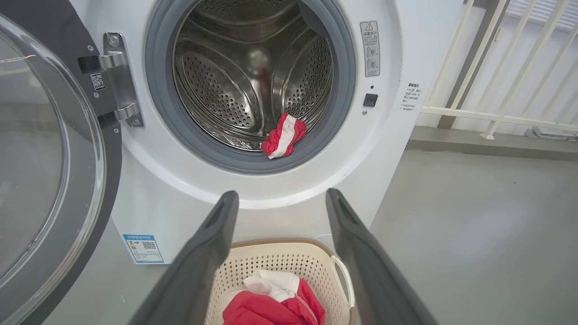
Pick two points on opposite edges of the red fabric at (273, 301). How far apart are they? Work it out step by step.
Physical size ≈ 18.4 cm
Edge pixels: (231, 301), (318, 301)
Size in pixels = 318 − 231 = 87 px
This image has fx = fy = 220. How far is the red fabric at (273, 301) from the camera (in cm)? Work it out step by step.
Distance from the camera = focal length × physical size / size in pixels = 220 × 18.4 / 87 = 46.5 cm
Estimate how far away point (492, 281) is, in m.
0.635
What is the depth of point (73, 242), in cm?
21.5
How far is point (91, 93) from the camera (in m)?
0.266
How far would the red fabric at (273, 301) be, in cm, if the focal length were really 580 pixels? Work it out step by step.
Distance from the camera = focal length × physical size / size in pixels = 580 × 18.4 / 87 = 122.7 cm
